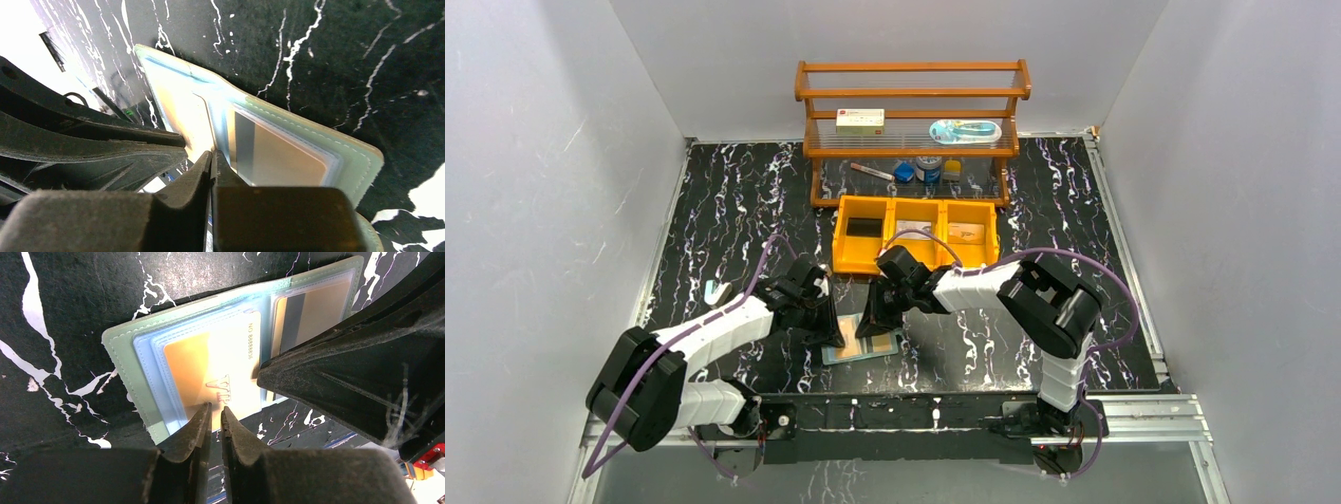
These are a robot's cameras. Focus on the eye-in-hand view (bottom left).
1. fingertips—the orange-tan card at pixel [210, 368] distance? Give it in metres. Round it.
0.03 m.
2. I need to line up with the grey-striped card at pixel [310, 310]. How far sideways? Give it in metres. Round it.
Right 0.06 m.
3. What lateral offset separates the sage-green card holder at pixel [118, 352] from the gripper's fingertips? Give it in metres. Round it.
Left 0.05 m.
